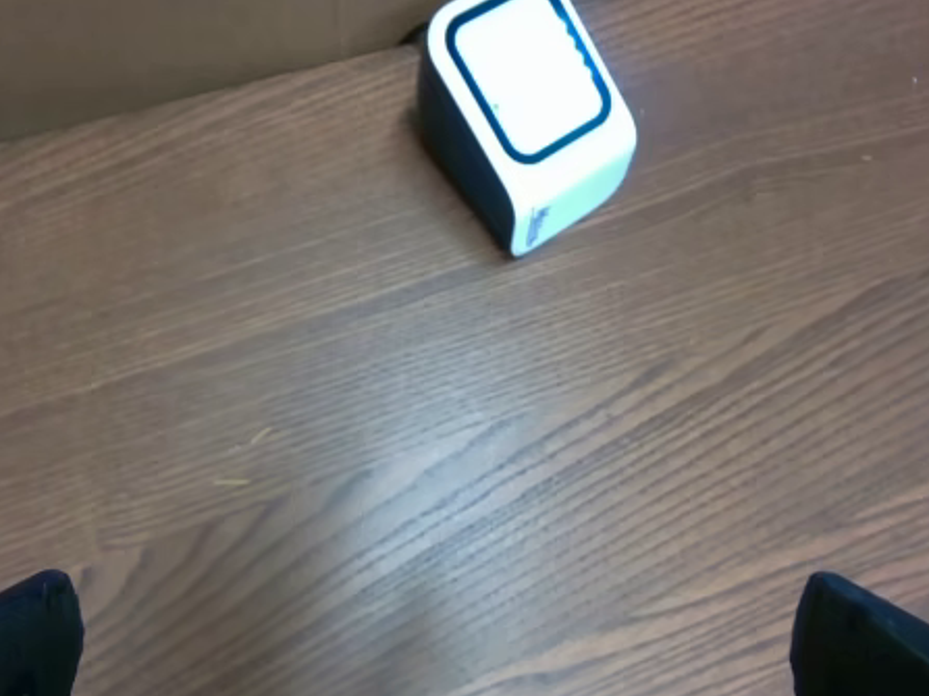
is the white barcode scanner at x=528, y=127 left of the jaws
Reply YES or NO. NO
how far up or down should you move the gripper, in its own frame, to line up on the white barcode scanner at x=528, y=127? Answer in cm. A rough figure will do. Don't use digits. Three centimetres up
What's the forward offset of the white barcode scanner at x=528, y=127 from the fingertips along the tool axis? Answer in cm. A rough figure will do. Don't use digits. Thirty centimetres
